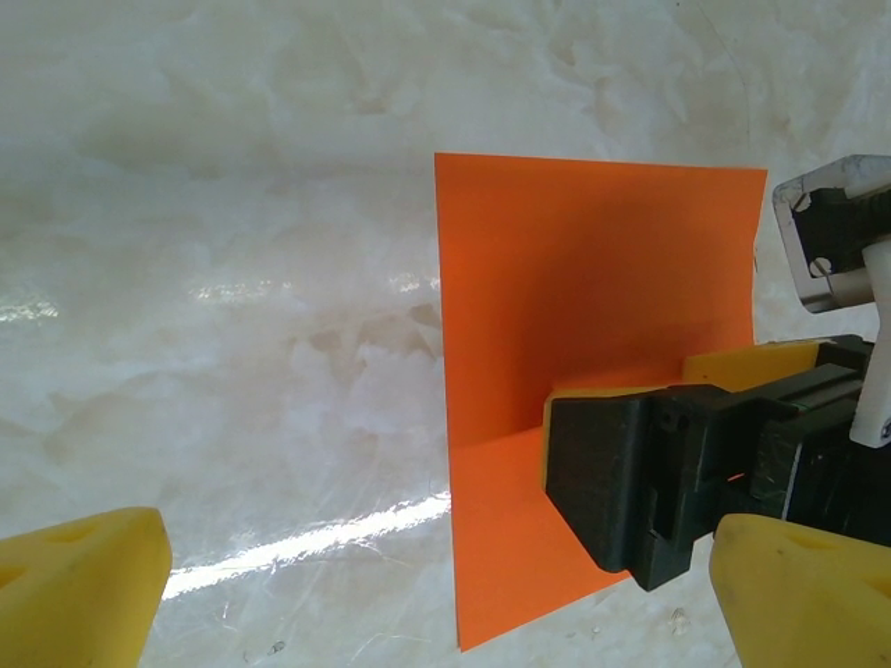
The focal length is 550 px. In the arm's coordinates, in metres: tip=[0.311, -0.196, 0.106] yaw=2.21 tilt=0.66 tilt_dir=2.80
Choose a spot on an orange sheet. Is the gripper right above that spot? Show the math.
Orange sheet: at (589, 272)
Where the gripper would land: (281, 420)
Offset right in the image ≈ 0.127 m
Offset up in the image ≈ 0.047 m
Image right, in the arm's axes = (cos(yaw), sin(yaw)) = (cos(2.21), sin(2.21)) = (-0.597, 0.803)
Image up, in the arm's axes = (-sin(yaw), cos(yaw)) = (-0.803, -0.597)
Move = offset right * image right + offset up * image up = 0.127 * (-0.597, 0.803) + 0.047 * (-0.803, -0.597) = (-0.114, 0.074) m
New position = tip + move = (0.311, -0.196) + (-0.114, 0.074) = (0.197, -0.122) m
Length of the move = sqrt((-0.114)^2 + 0.074^2) = 0.136 m
Lined up (within 0.02 m)? 0.136 >= 0.02, so no
